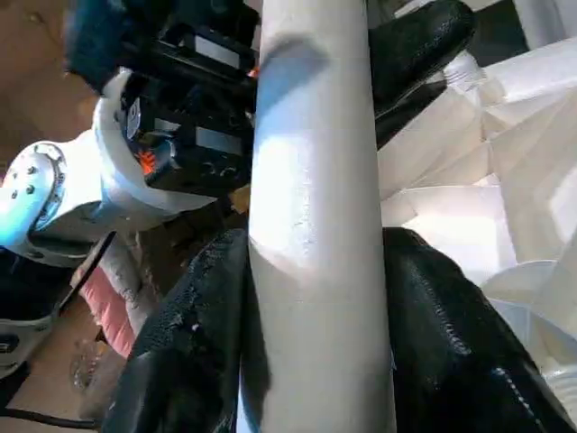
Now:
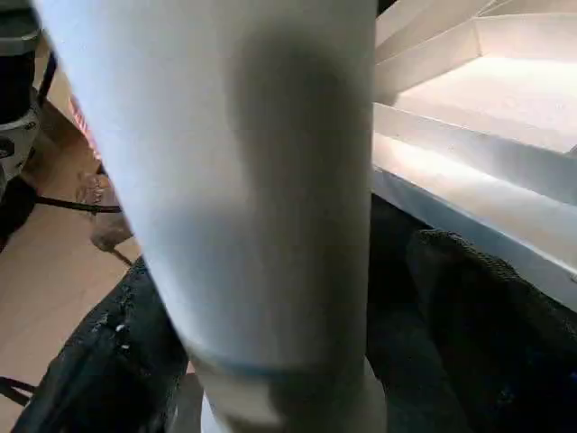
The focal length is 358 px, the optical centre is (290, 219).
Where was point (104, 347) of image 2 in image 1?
on the gripper
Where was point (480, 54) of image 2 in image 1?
[416, 214]
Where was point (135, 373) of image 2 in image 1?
on the gripper
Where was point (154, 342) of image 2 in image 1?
on the gripper
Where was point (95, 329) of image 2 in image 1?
on the gripper
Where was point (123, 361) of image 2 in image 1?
on the gripper
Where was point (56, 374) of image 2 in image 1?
on the gripper
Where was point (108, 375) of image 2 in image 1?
on the gripper
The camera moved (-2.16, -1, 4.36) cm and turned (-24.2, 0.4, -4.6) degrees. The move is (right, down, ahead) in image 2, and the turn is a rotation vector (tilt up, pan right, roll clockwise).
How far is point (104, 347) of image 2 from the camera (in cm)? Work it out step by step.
Match in image 1: it moves with the camera, so can't triangulate
Depth by eye ≈ 6.0 cm
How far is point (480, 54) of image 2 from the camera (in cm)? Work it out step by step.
Match in image 1: (416, 214)
Lens distortion: small
Without the rotation = (416, 214) rotated by (24.2, -0.4, 4.6) degrees = (432, 64)
Disparity in x = 432 - 480 = -48 px
Pixels from centre = 432 - 290 = 142 px
Depth = (focal length × move right - pixels from centre × move ahead) / disparity = (358 × (-2.16) - 142 × 4.36) / (-48) = (-773.28 - 619.12) / (-48) = -1392.4 / (-48) = 29.0 cm
